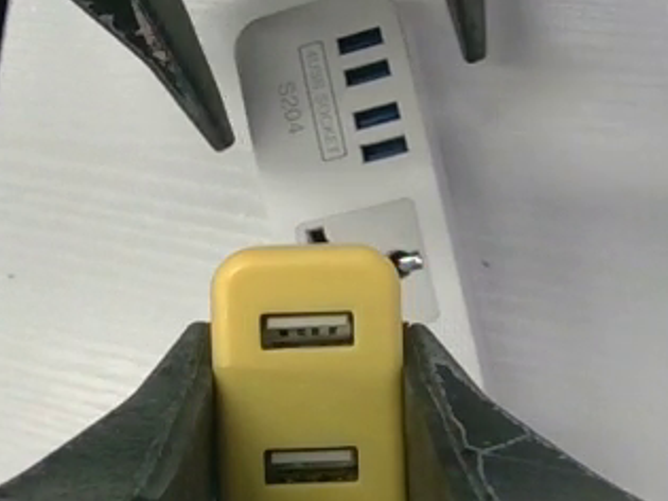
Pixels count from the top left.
> quick q: the spot at pixel 395,64 under 100 mm from the cam? Write 1 for yes and 0 for no.
0
> I'd like to know the distance between the spot at pixel 196,317 and the spot at pixel 255,187.
45 mm
> Estimate depth: the spot at pixel 66,240.
302 mm
